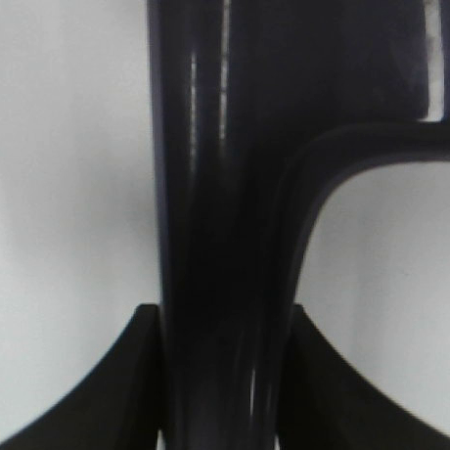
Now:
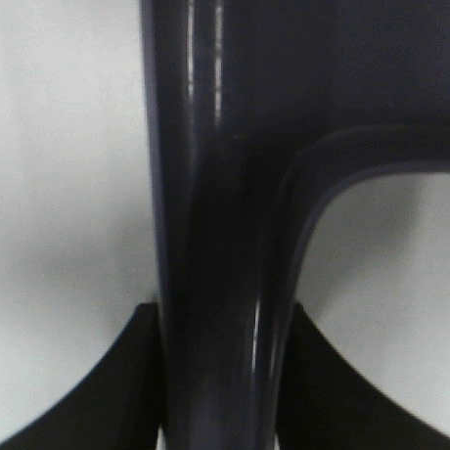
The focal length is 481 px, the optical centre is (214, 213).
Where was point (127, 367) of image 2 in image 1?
on the gripper
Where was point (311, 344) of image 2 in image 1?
on the gripper
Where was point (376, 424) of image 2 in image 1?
on the gripper
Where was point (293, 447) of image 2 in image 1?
on the gripper
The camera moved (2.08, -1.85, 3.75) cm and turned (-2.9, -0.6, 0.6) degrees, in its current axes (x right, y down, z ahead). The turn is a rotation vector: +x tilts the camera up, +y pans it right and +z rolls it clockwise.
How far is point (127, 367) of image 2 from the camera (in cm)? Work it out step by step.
In image 1: it moves with the camera, so can't triangulate
Depth by eye ≈ 8.8 cm
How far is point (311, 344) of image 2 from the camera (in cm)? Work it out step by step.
In image 1: it moves with the camera, so can't triangulate
Depth by eye ≈ 9.6 cm
